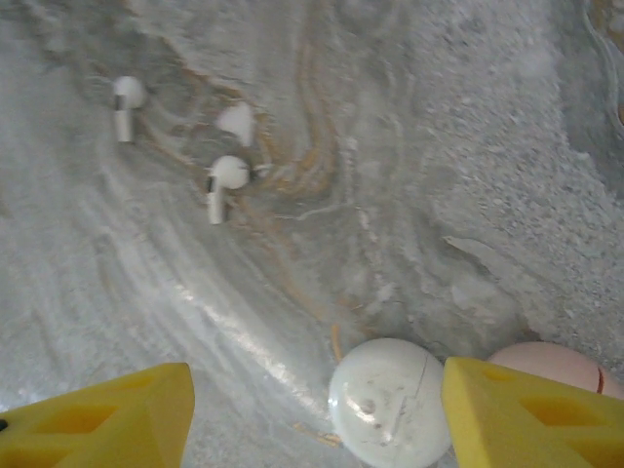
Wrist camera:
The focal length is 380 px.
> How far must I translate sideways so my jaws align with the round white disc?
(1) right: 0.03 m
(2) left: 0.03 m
1
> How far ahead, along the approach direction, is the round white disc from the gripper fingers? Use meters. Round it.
0.03 m.
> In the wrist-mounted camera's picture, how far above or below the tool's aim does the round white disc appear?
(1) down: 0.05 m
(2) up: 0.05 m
1
